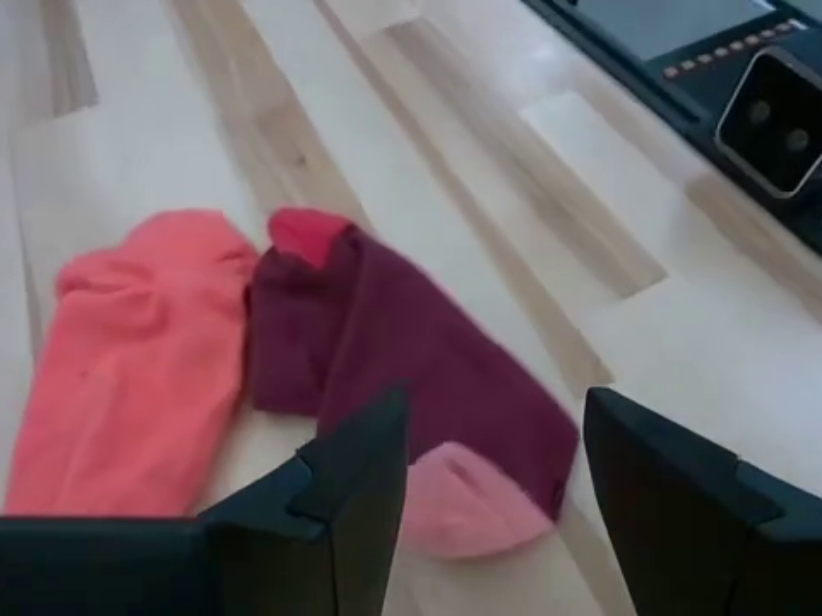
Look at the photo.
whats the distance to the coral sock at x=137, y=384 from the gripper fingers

approx. 13.1 cm

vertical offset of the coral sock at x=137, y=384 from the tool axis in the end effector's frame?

down 2.7 cm

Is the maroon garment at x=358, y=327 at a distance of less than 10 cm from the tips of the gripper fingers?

yes

